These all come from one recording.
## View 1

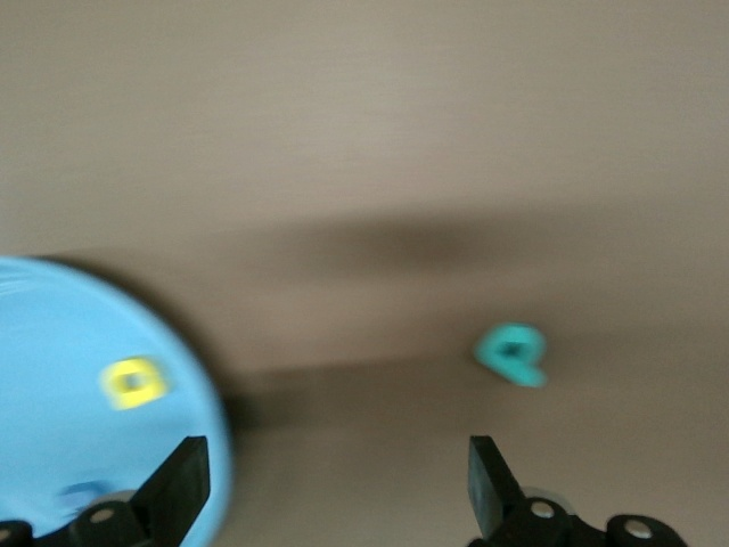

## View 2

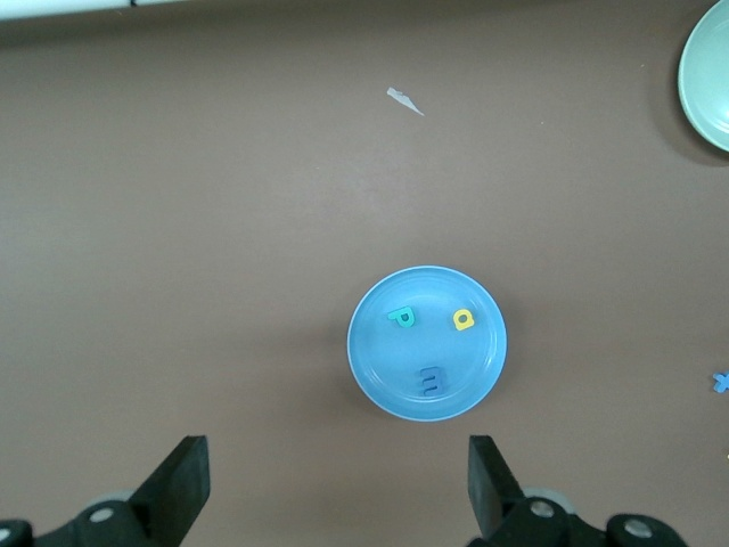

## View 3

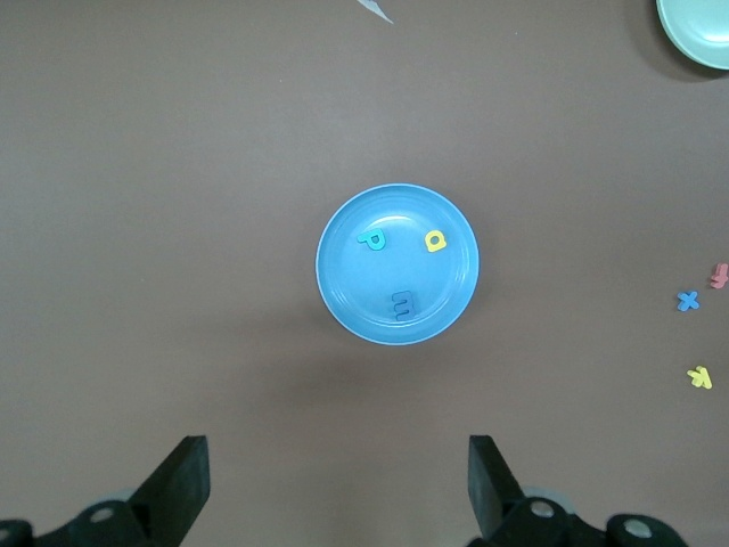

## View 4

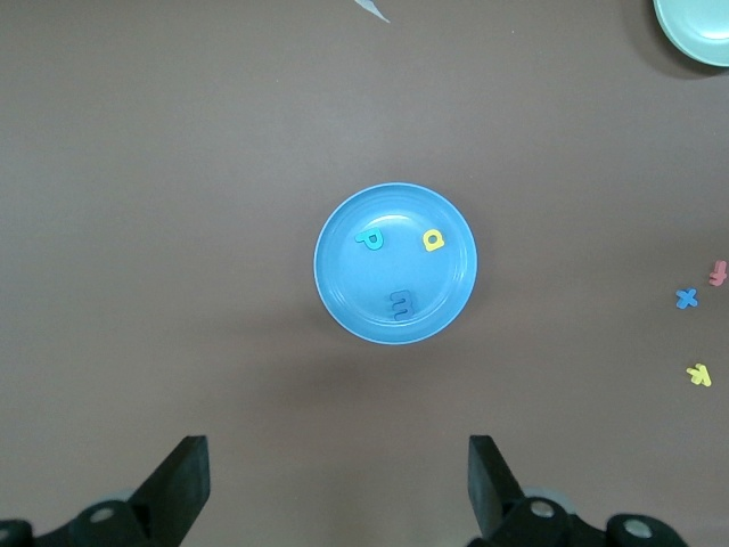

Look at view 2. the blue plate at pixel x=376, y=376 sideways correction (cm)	right 2.0
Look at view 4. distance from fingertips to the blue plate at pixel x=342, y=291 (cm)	38.6
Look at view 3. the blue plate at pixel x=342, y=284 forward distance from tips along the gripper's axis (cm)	38.5
